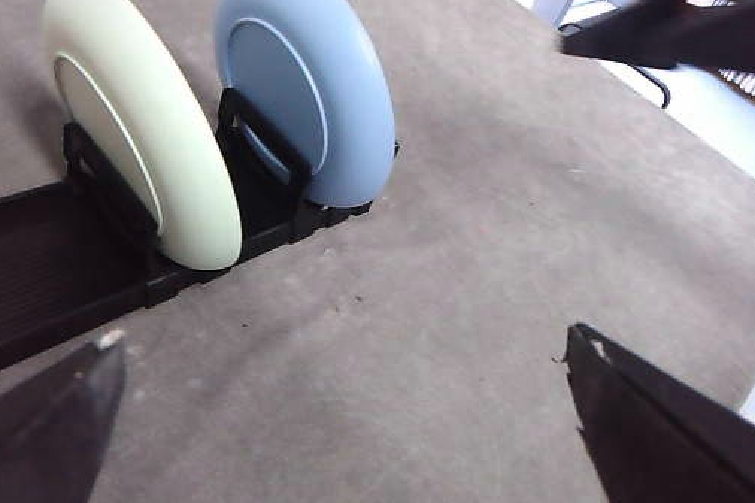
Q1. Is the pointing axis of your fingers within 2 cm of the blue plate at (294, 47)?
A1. no

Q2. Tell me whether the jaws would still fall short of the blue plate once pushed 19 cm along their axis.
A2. yes

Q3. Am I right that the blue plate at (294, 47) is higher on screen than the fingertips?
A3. yes

